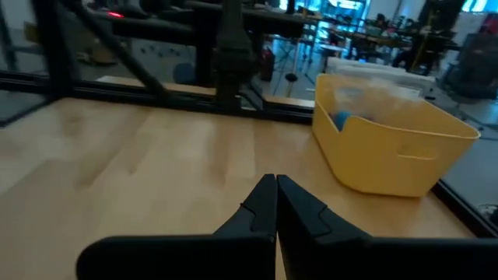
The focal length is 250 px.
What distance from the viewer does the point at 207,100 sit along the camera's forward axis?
0.591m

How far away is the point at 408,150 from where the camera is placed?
32.9 cm

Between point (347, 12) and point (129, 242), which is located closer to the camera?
point (129, 242)

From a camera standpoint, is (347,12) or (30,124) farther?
(347,12)

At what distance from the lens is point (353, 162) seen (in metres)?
0.362

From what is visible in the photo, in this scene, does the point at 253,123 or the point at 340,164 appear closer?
the point at 340,164

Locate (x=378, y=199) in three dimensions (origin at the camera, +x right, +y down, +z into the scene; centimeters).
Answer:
(19.0, 8.7, 37.4)

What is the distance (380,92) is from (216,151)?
367 millimetres

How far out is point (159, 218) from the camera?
0.291 m

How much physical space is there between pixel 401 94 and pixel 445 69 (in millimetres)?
3881

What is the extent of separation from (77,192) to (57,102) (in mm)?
316

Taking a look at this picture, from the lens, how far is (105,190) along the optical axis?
0.318m

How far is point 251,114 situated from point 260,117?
0.88 inches

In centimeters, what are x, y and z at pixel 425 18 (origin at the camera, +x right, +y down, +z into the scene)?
(239.7, -168.5, 343.3)

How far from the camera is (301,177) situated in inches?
15.78

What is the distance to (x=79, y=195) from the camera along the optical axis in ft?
1.004

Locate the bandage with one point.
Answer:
(342, 119)

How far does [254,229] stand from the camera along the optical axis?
0.199ft
